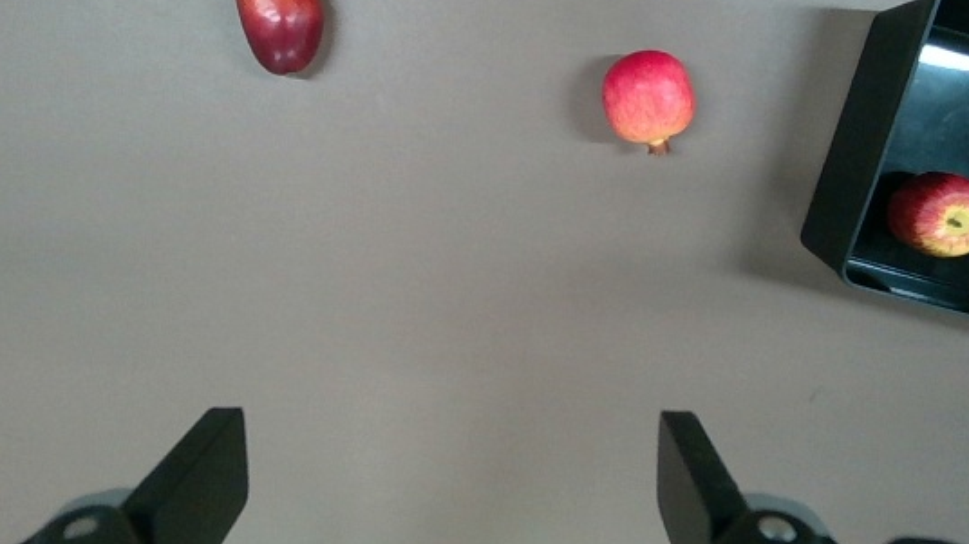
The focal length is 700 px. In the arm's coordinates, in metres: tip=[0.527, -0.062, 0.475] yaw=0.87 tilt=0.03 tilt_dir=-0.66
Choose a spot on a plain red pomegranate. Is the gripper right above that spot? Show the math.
Plain red pomegranate: at (648, 98)
Going straight down, the gripper lands at: (484, 191)
Gap right in the image ≈ 0.134 m
Gap up in the image ≈ 0.082 m
Image right, in the arm's axes = (cos(yaw), sin(yaw)) = (cos(0.87), sin(0.87)) = (0.645, 0.764)
Image up, in the arm's axes = (-sin(yaw), cos(yaw)) = (-0.764, 0.645)
Move = gap right × image right + gap up × image up = 0.134 × (0.645, 0.764) + 0.082 × (-0.764, 0.645) = (0.024, 0.155) m
Goal = tip + move = (0.527, -0.062) + (0.024, 0.155) = (0.551, 0.093) m
Distance to move = √(0.024² + 0.155²) = 0.157 m
Lined up (within 0.02 m)? 0.157 ≥ 0.02, so no
